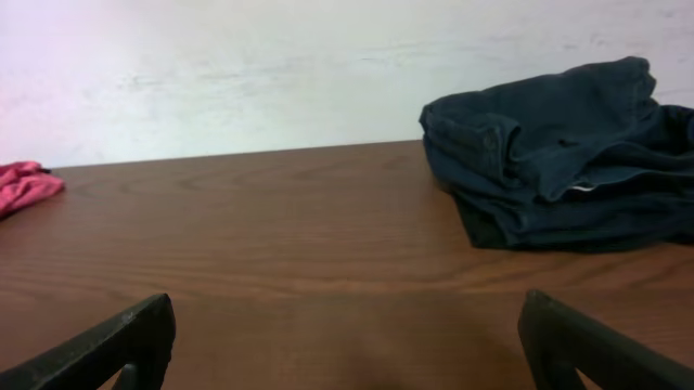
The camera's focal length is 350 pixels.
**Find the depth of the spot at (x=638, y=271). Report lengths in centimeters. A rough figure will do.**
31 centimeters

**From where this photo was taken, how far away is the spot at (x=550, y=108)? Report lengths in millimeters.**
425 millimeters

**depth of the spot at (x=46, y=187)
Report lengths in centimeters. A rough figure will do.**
58 centimeters

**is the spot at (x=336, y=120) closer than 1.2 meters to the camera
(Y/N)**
Y

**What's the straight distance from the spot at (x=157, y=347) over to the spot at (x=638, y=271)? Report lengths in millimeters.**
381 millimeters

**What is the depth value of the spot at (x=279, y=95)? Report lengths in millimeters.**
589 millimeters

